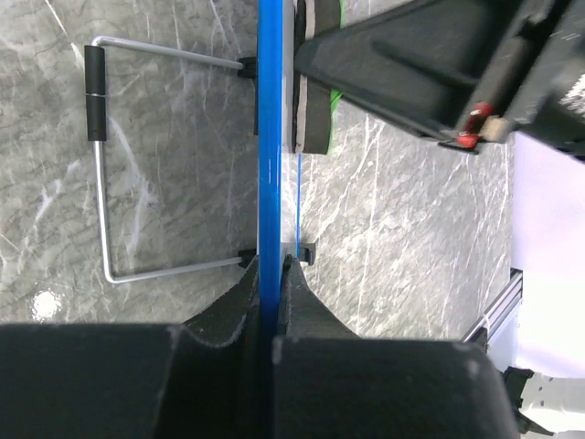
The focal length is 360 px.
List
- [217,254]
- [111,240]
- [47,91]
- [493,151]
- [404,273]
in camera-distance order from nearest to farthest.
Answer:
[47,91], [111,240], [217,254], [404,273], [493,151]

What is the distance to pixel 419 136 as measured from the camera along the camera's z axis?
7.07 inches

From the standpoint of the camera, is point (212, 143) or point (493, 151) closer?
point (212, 143)

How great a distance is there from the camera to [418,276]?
0.498 meters

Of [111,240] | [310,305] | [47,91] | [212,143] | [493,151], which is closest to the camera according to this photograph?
[310,305]

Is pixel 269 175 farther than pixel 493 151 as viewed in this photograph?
No

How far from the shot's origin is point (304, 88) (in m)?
0.171

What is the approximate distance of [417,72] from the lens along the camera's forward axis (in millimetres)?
161

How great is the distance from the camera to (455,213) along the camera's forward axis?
535 mm

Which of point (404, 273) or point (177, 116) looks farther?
point (404, 273)

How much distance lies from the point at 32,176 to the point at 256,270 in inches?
6.36

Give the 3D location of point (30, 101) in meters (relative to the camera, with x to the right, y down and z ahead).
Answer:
(-0.143, -0.066, 0.195)

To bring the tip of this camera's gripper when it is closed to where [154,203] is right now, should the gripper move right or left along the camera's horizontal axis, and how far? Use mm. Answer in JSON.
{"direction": "left", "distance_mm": 89}

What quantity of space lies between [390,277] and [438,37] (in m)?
0.339

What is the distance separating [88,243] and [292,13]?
0.594ft

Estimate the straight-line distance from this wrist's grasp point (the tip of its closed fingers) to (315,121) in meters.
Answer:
0.073

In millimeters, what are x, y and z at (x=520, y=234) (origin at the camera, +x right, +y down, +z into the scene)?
(479, 27, 741)

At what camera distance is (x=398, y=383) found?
0.099ft

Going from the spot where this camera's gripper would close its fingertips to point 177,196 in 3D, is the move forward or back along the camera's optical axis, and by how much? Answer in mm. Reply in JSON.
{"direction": "forward", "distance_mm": 108}

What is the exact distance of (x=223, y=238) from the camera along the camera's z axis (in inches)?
11.36

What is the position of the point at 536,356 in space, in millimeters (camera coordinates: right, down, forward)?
(585, 321, 844)

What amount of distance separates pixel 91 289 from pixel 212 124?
14.0 centimetres

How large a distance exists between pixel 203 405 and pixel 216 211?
0.239 meters

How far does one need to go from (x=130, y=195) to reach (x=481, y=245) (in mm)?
584

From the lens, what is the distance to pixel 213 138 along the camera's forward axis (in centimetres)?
26.7

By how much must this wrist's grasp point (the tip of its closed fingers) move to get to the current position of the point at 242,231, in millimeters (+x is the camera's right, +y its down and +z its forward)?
(-35, -9, 150)

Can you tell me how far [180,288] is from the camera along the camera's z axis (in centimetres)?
27.2
